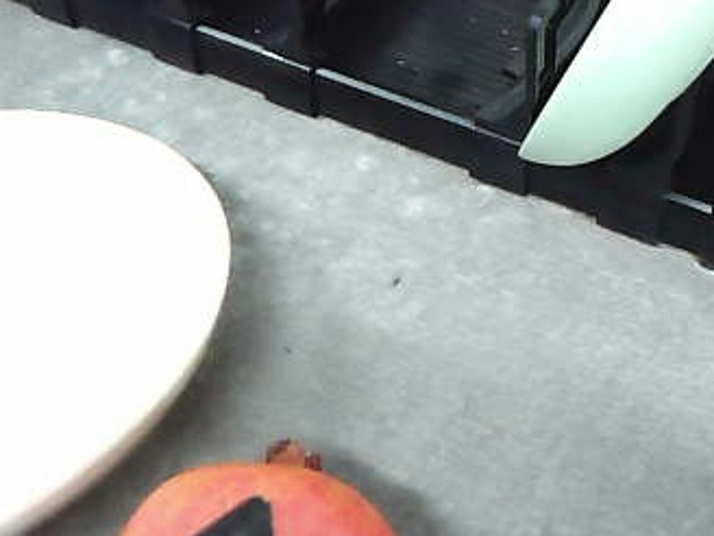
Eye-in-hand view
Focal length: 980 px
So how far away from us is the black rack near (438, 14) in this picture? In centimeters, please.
40.4 cm.

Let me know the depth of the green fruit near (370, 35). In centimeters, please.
Not in this picture.

